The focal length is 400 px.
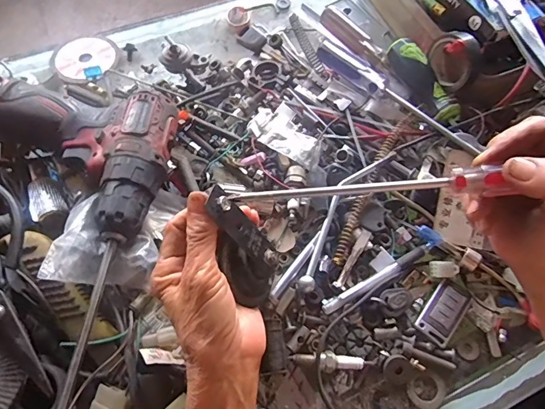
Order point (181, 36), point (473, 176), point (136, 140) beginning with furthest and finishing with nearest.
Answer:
point (181, 36) > point (136, 140) > point (473, 176)

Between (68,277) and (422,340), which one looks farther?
(422,340)

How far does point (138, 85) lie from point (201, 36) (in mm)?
110

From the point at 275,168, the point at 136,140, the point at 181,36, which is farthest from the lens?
the point at 181,36

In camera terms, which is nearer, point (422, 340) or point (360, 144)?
point (422, 340)

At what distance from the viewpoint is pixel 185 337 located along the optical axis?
0.262 metres

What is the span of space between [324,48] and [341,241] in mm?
222

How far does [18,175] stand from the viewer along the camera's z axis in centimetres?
39.0

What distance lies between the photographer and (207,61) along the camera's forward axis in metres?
0.469

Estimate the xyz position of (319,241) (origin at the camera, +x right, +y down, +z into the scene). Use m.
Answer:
(0.043, 0.035, 0.376)

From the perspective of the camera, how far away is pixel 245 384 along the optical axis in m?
0.273

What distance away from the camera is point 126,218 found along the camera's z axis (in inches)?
12.72

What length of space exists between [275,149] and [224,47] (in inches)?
6.69

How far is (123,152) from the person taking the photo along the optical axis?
1.117 feet

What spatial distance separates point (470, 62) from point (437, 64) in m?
0.044

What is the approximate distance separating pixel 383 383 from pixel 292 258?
132 mm

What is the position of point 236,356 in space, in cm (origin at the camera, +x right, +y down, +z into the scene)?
(-2.4, 10.0, 26.8)

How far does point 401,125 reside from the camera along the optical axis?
44.0cm

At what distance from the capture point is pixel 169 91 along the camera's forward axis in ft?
1.470

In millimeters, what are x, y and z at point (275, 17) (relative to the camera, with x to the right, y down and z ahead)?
(4, -241, 522)

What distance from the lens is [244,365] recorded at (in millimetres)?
272

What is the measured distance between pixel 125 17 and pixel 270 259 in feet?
6.223

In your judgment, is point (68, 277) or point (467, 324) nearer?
point (68, 277)
